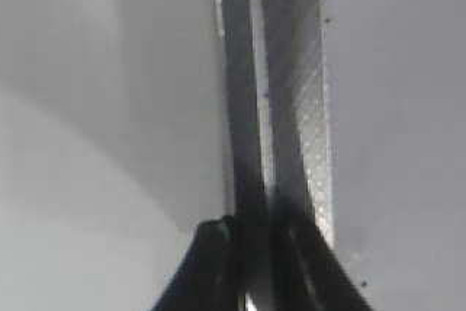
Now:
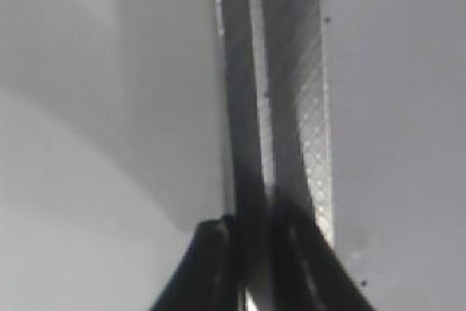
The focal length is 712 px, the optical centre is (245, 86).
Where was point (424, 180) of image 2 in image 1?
[436, 187]
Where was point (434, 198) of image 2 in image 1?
[445, 205]
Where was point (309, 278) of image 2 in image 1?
on the gripper
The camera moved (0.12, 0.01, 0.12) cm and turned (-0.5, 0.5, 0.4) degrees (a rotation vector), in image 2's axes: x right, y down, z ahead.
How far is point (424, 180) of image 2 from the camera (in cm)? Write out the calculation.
Match in image 1: (436, 187)
Lens distortion: small
Corrected for the turn = (436, 187) rotated by (0.5, -0.5, -0.4) degrees = (430, 179)
Shift in x = 430 - 424 = 6 px, too small to triangulate
Depth by eye ~ 11.6 cm
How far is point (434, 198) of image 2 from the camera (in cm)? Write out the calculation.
Match in image 1: (445, 205)
Lens distortion: small
Corrected for the turn = (445, 205) rotated by (0.5, -0.5, -0.4) degrees = (439, 197)
Shift in x = 439 - 434 = 5 px, too small to triangulate
Depth by eye ~ 11.7 cm
